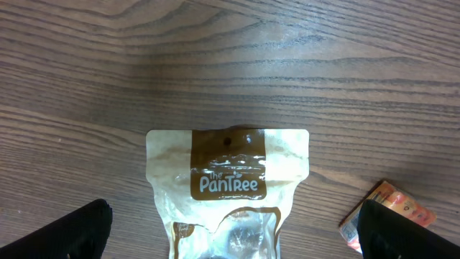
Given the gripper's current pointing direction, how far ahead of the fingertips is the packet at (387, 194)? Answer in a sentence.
Looking down the gripper's axis, the fingertips are behind the packet at (387, 194) by 4.3 in.

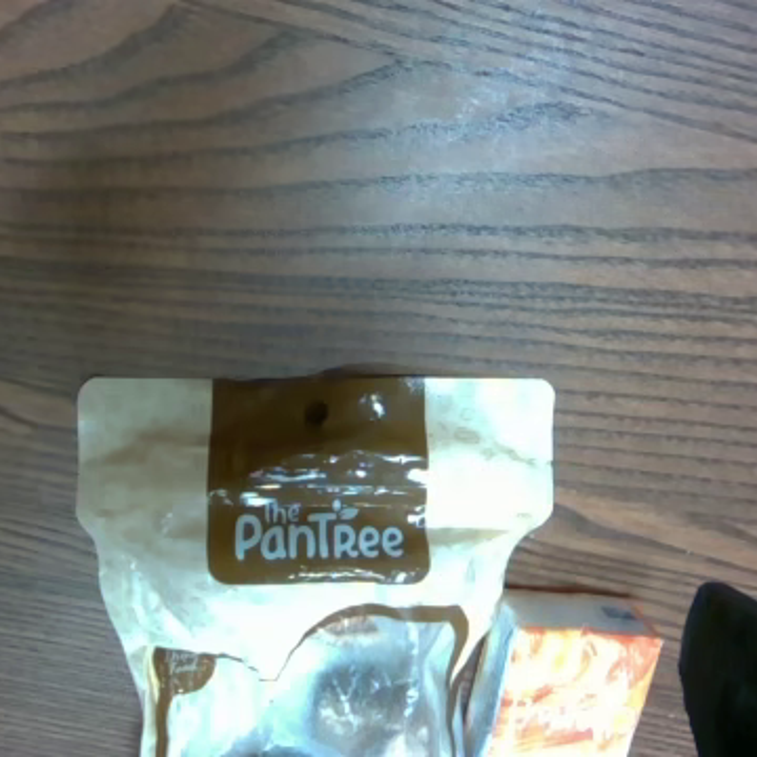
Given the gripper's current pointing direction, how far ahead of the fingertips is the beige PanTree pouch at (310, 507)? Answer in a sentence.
Looking down the gripper's axis, the fingertips are behind the beige PanTree pouch at (310, 507) by 4.0 in.

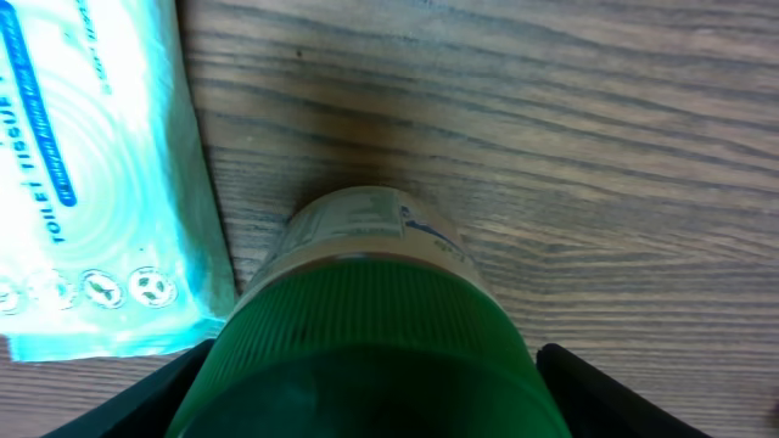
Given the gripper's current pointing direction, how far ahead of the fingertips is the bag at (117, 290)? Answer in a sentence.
Looking down the gripper's axis, the fingertips are behind the bag at (117, 290) by 1.0 in.

